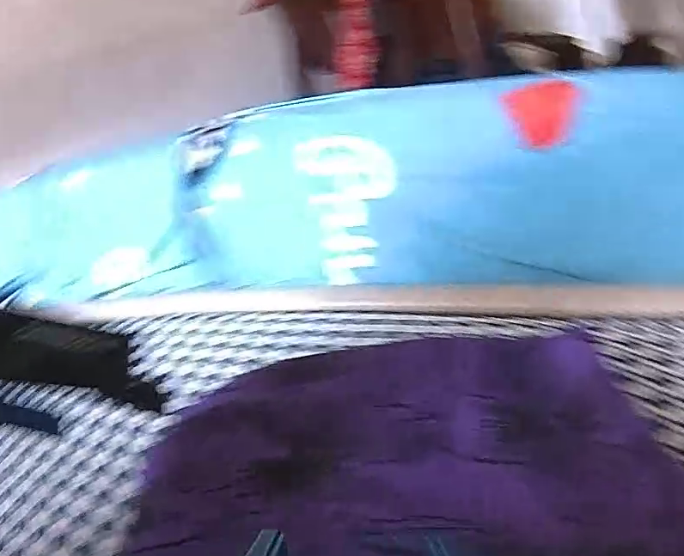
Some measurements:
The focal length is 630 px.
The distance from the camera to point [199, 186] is 628 mm.
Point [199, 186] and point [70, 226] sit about 216 mm from each other.
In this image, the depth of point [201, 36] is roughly 1901 mm.
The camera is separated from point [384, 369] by 325 mm.
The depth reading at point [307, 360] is 340 mm.
